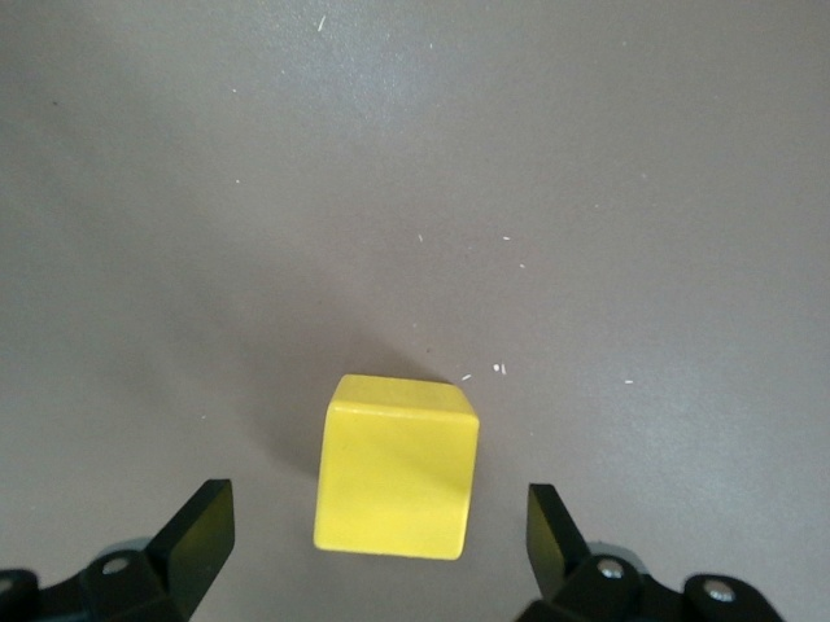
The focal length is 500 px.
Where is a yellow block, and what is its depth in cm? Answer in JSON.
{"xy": [402, 437], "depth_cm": 15.8}
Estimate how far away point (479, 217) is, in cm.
20.7
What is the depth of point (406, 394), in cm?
17.8
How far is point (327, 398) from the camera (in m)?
0.209
